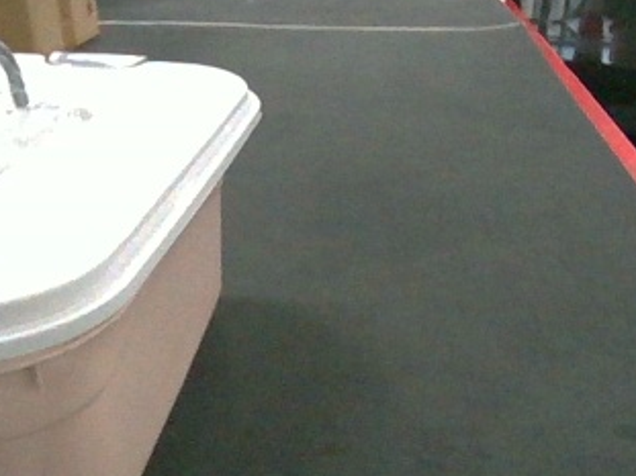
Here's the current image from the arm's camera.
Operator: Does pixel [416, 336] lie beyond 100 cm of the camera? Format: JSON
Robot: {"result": false}
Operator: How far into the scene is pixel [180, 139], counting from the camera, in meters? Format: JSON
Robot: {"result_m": 0.419}
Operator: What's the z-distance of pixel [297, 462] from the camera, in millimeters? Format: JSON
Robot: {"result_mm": 437}
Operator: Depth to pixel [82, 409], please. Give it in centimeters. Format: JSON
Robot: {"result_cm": 31.9}
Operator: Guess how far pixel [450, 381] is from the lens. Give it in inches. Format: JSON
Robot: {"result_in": 20.1}
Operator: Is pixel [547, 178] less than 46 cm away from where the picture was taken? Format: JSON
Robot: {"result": false}
